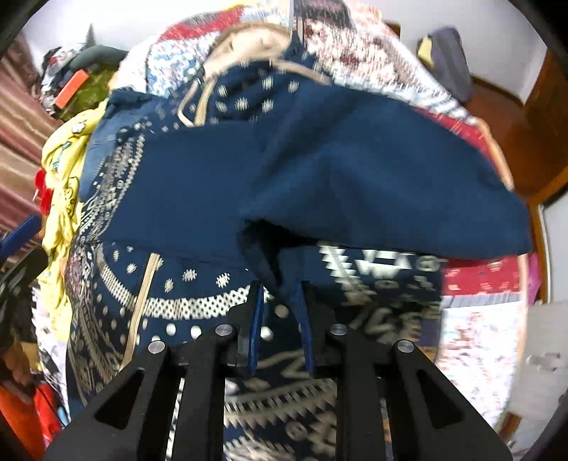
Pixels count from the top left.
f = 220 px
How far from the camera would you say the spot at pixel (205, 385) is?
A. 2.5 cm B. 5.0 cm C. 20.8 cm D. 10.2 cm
B.
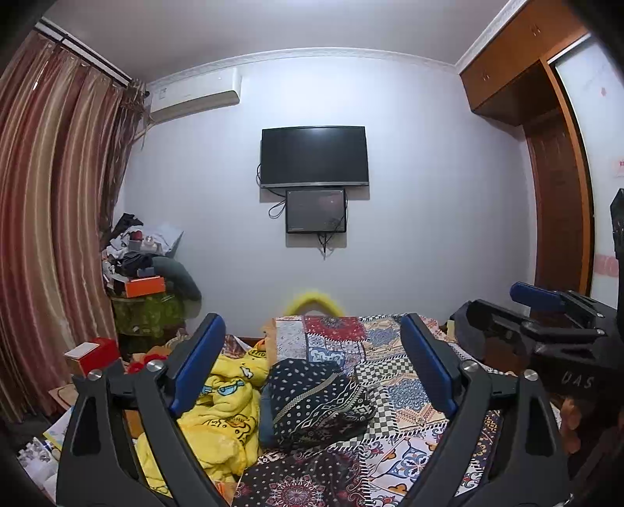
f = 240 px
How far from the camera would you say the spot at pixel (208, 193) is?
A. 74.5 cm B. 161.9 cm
B.
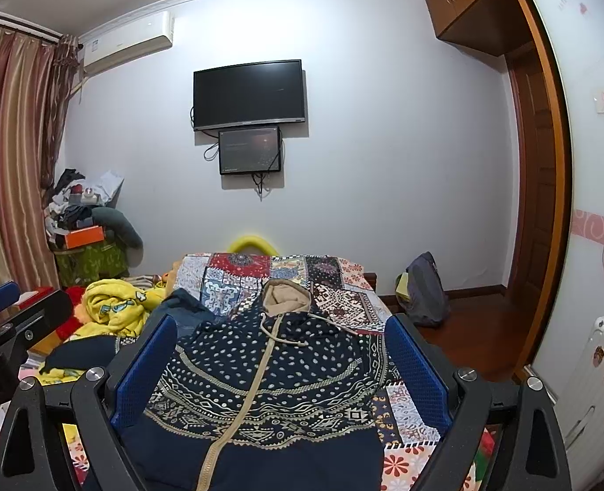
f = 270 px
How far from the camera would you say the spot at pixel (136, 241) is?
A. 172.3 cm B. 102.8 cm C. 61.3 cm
A.
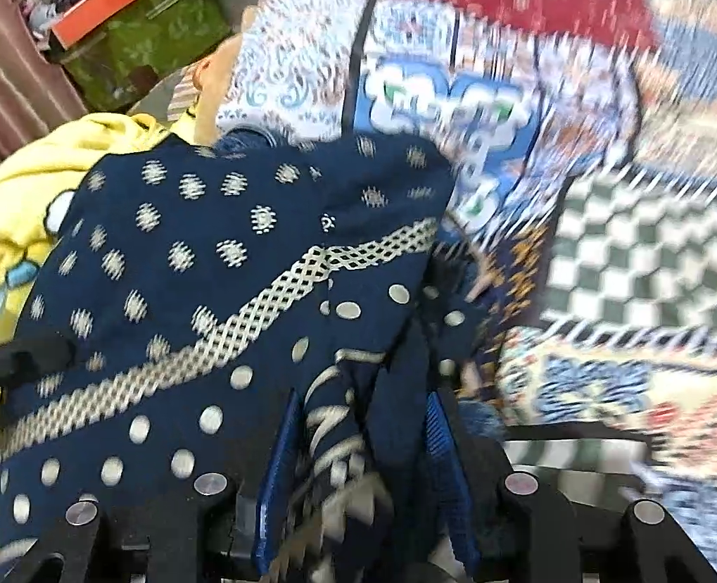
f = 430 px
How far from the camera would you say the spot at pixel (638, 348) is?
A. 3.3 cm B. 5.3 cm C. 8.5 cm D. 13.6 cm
D.
